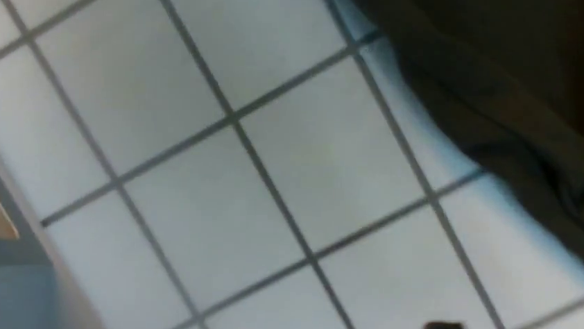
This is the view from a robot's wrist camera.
Is the surface at 193,110 at less than 24 centimetres from the camera?

Yes.

What depth does the camera see the surface at 409,171 at? I need it in cm. Roughly is fine. Spell it out.

Eighteen centimetres.

What depth does the camera see the surface at 126,214 at? I need it in cm. Roughly is fine. Spell it out.

Twenty centimetres.

What's the depth of the surface at 222,189 in this frame? I need it in cm. Roughly is fine. Spell it out.

Nineteen centimetres.

